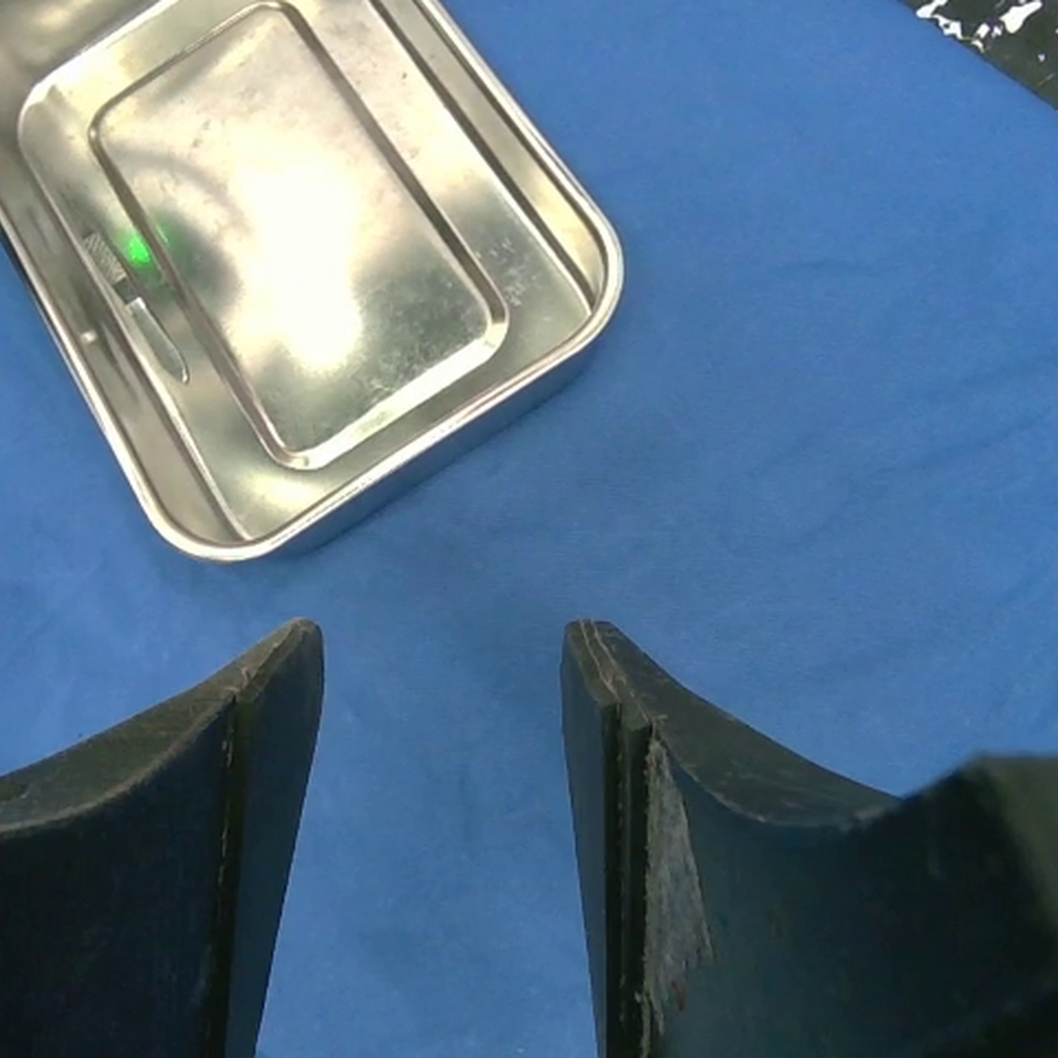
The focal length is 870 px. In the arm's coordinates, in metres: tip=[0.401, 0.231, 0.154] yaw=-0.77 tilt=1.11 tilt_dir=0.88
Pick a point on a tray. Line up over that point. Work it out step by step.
Tray: pixel (305, 252)
Going straight down, the gripper lands at: (515, 677)
Gap right in the picture ≈ -0.073 m
Gap up in the picture ≈ 0.151 m
Picture right, in the arm's axes = (cos(yaw), sin(yaw)) = (cos(-0.77), sin(-0.77)) = (0.718, -0.696)
Picture up, in the arm's axes = (-sin(yaw), cos(yaw)) = (0.696, 0.718)
Move = gap right × picture right + gap up × picture up = -0.073 × (0.718, -0.696) + 0.151 × (0.696, 0.718) = (0.053, 0.159) m
Goal = tip + move = (0.401, 0.231) + (0.053, 0.159) = (0.454, 0.390) m
Distance to move = √(0.053² + 0.159²) = 0.168 m
Lined up before moving (within 0.02 m)? 0.168 ≥ 0.02, so no
